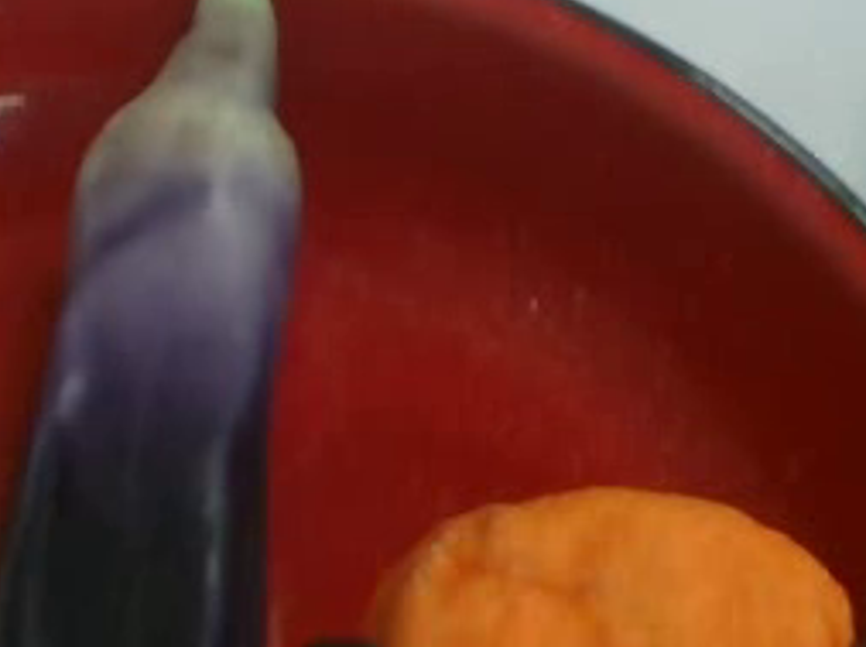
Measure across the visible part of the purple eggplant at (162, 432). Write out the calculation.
Real span ~ 2.7 cm
Endpoints: (38, 410), (264, 450)
Span in the image = sqrt((264 - 38)**2 + (450 - 410)**2) = 230 px
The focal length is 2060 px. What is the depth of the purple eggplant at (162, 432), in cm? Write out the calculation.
Distance from the camera = focal length * real span / span in the image = 2060 * 2.7 / 230 = 24.2 cm
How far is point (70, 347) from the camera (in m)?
0.250
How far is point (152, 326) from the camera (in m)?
0.247
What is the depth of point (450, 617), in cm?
17.6
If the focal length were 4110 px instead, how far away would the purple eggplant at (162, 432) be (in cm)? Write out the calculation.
Distance from the camera = focal length * real span / span in the image = 4110 * 2.7 / 230 = 48.2 cm
